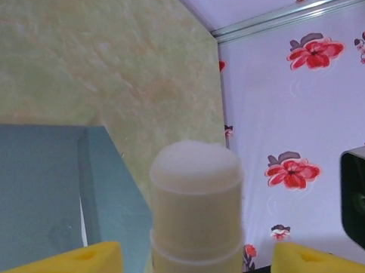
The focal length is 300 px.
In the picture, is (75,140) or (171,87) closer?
(75,140)

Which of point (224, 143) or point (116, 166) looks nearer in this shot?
point (116, 166)

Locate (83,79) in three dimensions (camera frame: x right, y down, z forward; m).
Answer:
(-0.108, -0.062, 0.330)

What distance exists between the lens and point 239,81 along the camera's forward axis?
2.459 ft

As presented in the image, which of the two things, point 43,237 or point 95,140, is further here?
point 95,140

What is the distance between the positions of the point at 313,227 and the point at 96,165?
0.510m

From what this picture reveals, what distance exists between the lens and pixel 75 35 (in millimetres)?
328

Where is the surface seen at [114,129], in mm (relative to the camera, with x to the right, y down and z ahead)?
(-82, -8, 362)

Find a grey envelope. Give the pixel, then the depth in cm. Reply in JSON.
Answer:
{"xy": [34, 183], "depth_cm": 26.0}

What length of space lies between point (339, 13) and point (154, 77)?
475 mm

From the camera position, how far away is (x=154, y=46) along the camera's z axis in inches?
18.62

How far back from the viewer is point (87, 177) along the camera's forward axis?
312mm

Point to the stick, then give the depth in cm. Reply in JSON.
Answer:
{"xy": [194, 191], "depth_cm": 7.2}

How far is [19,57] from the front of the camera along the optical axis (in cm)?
26.7

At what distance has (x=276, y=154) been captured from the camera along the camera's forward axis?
68.5cm

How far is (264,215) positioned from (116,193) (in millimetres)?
444

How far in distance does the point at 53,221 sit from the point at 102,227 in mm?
63

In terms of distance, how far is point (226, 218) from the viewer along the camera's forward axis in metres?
0.077

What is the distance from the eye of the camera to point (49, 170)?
275 mm
